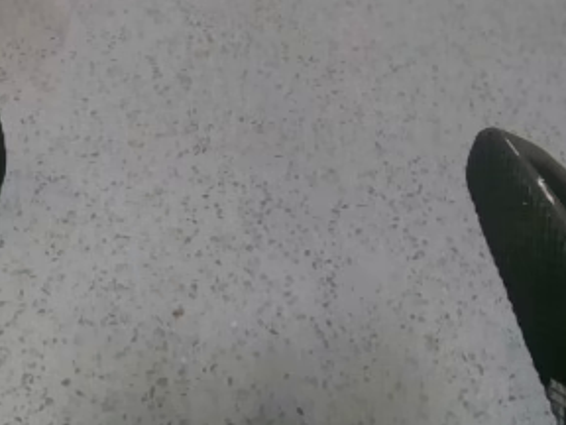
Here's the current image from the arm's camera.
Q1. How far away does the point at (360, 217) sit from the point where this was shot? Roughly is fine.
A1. 14 inches

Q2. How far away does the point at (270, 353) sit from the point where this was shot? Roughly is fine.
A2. 11 inches

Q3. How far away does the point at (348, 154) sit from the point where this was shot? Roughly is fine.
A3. 15 inches

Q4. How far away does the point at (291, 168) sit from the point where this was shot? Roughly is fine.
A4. 14 inches

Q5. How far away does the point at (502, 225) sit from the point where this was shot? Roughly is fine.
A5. 5 inches

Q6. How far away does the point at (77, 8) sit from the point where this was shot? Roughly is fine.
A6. 17 inches

